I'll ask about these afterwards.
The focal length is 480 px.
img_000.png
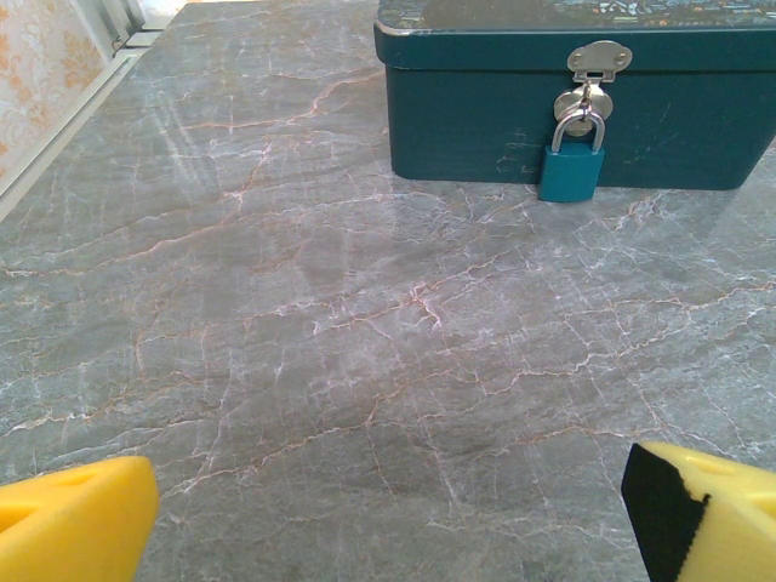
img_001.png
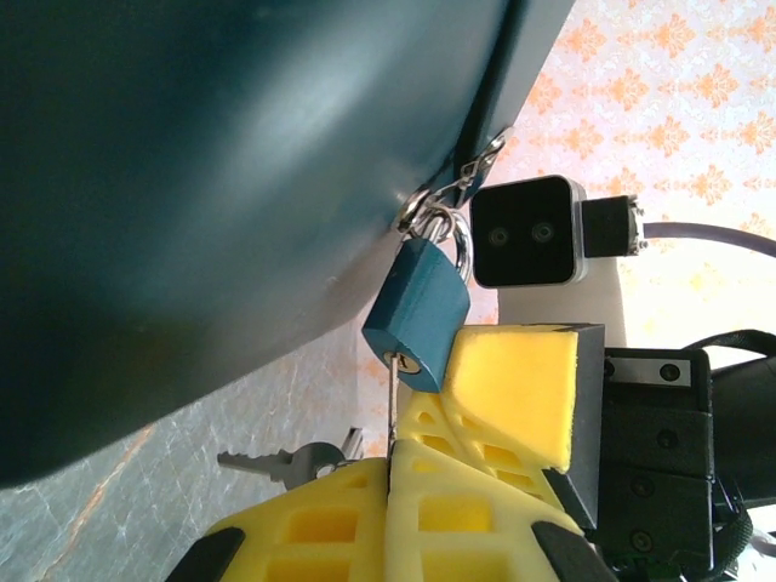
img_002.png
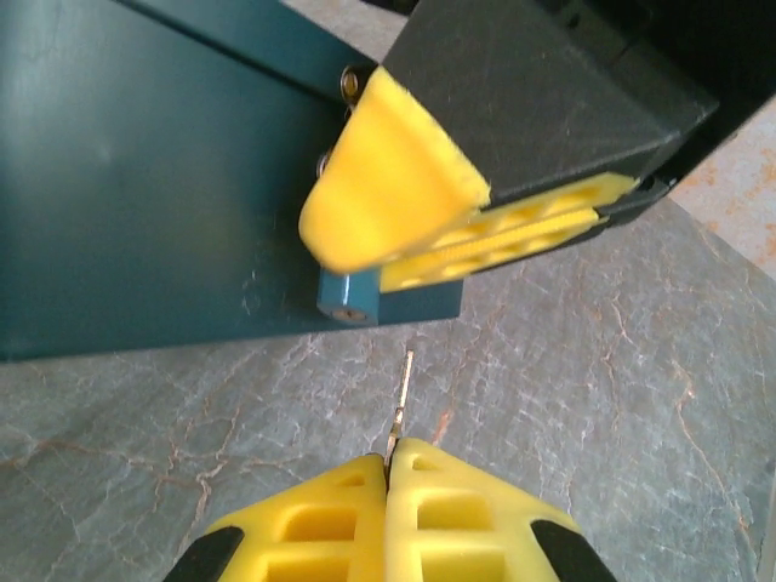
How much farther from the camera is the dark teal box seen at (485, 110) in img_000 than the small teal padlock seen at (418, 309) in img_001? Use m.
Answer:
0.109 m
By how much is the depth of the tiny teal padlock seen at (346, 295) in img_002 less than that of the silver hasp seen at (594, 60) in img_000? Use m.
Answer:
0.080 m
